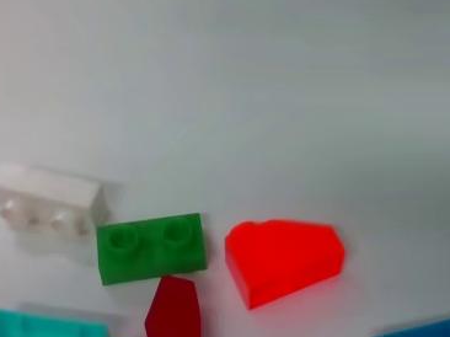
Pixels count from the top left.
- the green block at pixel (145, 250)_width: 17 millimeters
- the green block at pixel (145, 250) long side: 30 millimeters
